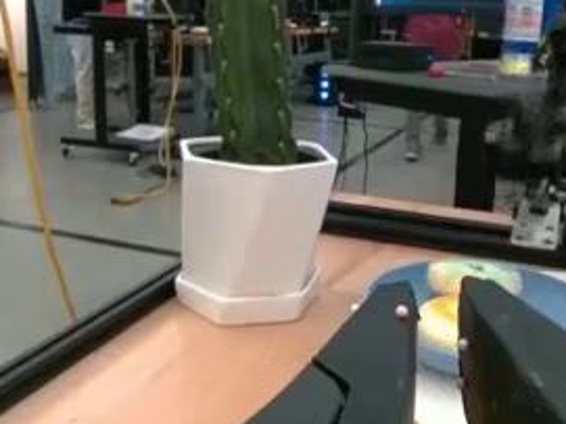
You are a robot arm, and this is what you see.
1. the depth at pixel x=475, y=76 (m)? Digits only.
1.3
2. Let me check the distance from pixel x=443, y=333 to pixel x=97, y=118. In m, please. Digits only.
4.3
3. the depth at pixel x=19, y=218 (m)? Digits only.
3.4
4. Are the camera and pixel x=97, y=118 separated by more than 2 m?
yes
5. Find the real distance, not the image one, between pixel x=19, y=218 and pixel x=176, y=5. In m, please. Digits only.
1.9
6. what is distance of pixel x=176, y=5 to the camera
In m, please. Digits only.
4.6
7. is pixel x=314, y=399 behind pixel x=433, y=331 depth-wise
no
